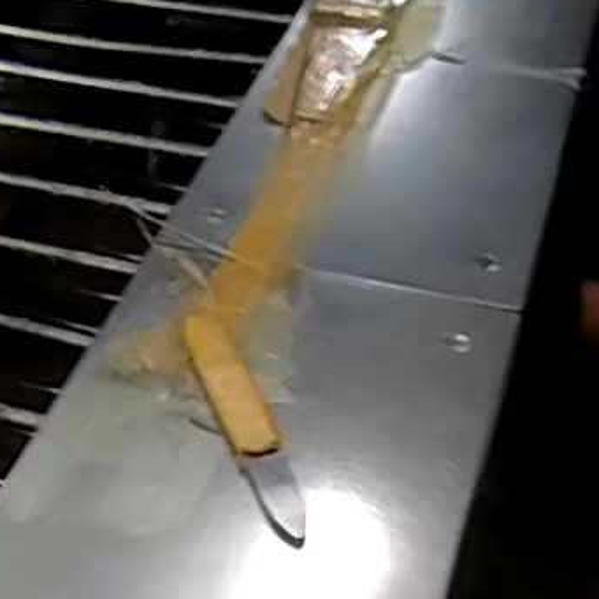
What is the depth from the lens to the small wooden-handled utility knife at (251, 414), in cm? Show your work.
Edges: (193, 311), (302, 546)
Physical size across the view ≈ 14.2 cm
Apparent size = √((302 − 193)² + (546 − 311)²) = 259 px
Focal length ≈ 980 px
Distance from the camera = focal length × physical size / apparent size = 980 × 14.2 / 259 = 53.7 cm
